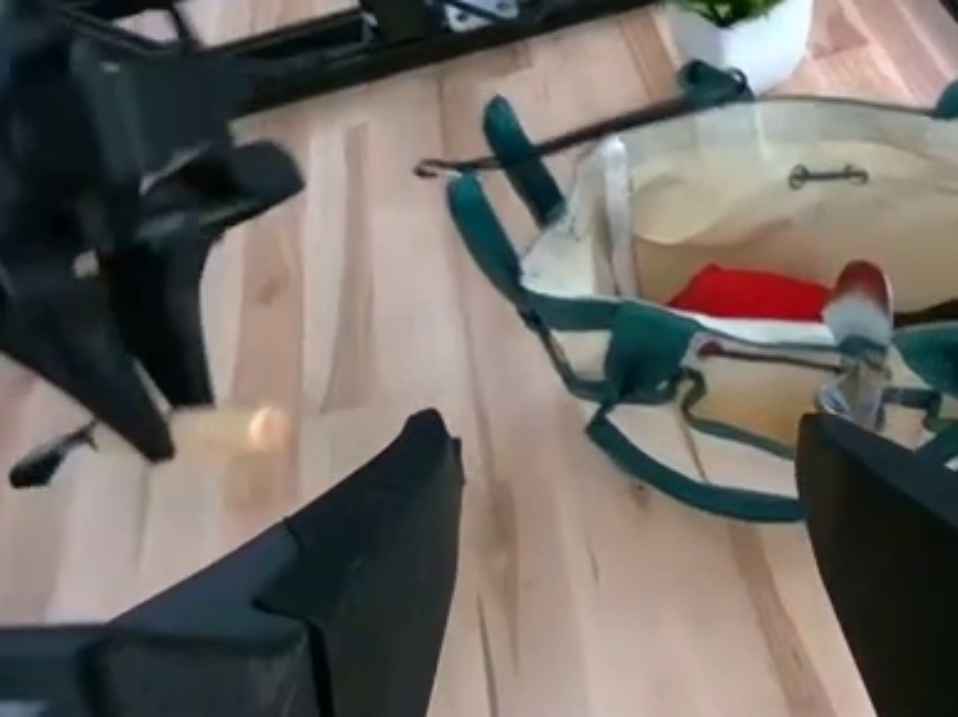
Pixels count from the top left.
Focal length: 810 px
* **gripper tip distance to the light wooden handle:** 0.232 m.
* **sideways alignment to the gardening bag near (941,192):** 0.134 m right.
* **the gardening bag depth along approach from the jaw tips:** 0.218 m.
